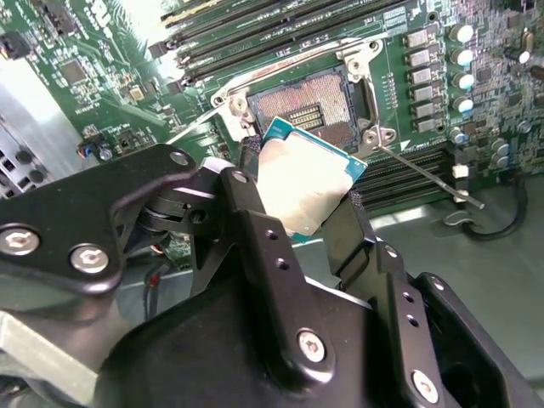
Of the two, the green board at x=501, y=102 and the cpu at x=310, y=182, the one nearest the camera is the cpu.
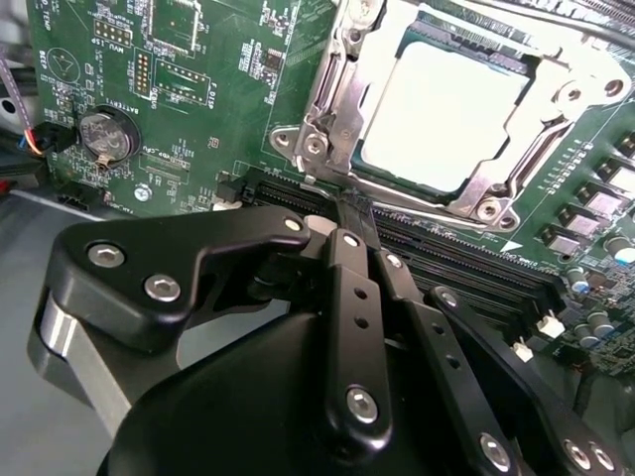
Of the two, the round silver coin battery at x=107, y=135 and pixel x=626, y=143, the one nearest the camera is pixel x=626, y=143.
